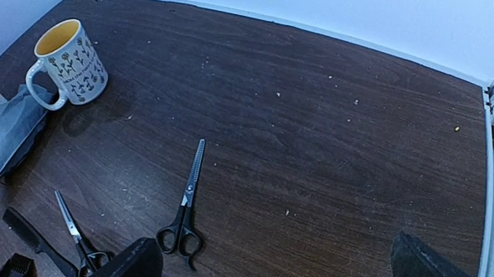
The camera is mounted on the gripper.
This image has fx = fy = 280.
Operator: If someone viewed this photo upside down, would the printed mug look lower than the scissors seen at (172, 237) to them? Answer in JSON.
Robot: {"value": "yes"}
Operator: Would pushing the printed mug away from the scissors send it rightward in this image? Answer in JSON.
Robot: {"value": "no"}
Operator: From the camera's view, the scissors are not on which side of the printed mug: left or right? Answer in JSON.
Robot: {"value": "left"}
